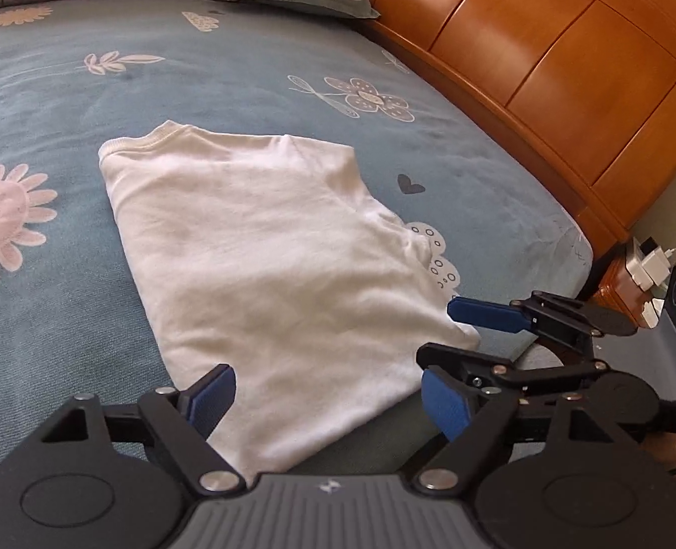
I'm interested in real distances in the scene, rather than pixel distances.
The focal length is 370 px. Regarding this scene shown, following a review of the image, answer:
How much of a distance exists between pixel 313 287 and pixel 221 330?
72 millimetres

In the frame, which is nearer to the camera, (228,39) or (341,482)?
(341,482)

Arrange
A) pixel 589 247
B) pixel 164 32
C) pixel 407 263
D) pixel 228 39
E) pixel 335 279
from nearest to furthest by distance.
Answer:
1. pixel 335 279
2. pixel 407 263
3. pixel 164 32
4. pixel 228 39
5. pixel 589 247

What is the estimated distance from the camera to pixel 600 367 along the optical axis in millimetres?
165

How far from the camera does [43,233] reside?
20.1 centimetres

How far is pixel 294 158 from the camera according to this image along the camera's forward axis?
12.36 inches

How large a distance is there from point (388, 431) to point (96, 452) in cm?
19.9

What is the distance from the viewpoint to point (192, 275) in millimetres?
201

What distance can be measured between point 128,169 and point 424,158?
0.39 metres

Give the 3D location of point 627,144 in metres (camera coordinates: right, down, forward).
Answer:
(0.579, -0.262, 0.543)

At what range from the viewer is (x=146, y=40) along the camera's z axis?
0.43 metres

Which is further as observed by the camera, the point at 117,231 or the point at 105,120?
the point at 105,120

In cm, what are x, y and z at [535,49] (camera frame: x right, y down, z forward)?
(44.0, -50.1, 63.1)

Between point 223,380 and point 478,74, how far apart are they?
2.901 ft

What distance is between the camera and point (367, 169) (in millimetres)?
415

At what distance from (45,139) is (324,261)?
28.9 centimetres

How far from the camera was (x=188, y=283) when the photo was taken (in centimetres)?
19.6

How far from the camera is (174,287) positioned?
0.19 metres

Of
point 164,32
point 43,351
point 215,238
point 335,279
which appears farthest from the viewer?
point 164,32

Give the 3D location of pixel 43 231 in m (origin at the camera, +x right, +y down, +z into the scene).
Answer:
(-0.207, -0.032, 0.201)

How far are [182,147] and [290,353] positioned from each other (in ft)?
0.62

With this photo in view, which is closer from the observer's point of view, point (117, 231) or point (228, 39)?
point (117, 231)

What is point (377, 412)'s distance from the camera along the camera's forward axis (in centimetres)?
22.1
